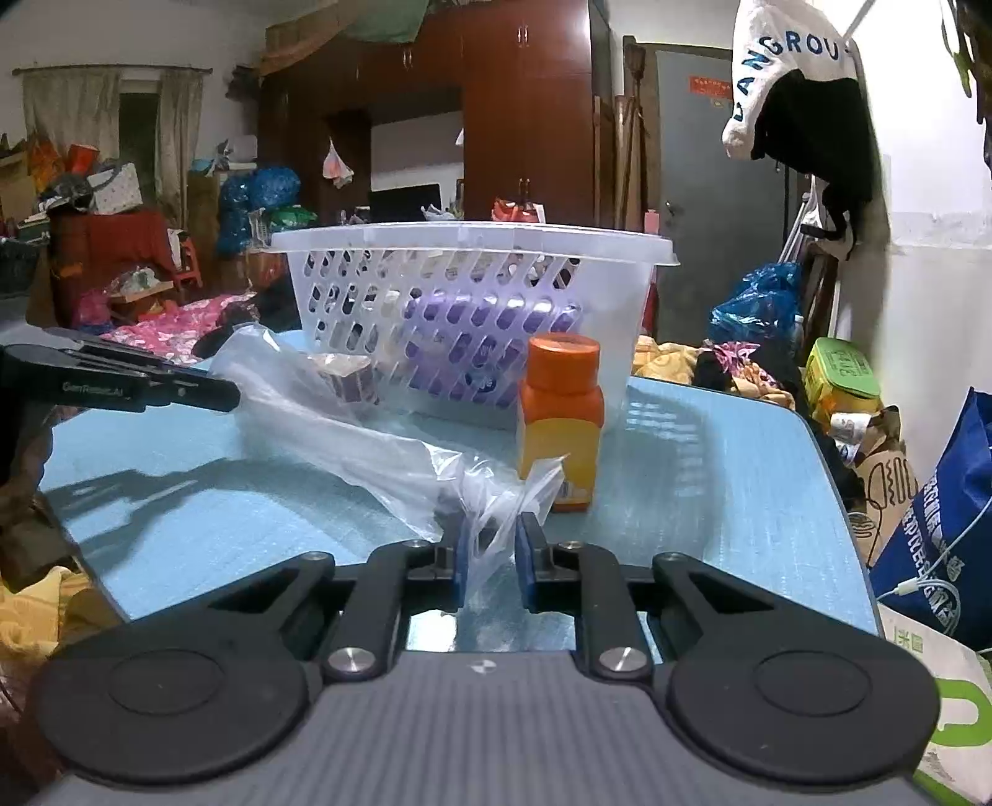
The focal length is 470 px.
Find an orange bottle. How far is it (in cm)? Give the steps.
Position in the image: (559, 390)
Endpoints: (519, 420), (602, 424)
Size in pixels = √((602 − 519)² + (424 − 420)²) = 83 px
Actual size ≈ 3.7 cm
Depth = focal length × actual size ÷ size in pixels = 470 × 3.7 ÷ 83 = 21.0 cm
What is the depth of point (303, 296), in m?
0.31
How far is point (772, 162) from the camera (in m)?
1.94
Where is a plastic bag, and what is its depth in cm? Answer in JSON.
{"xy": [273, 188], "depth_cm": 265.2}
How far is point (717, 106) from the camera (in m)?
1.92
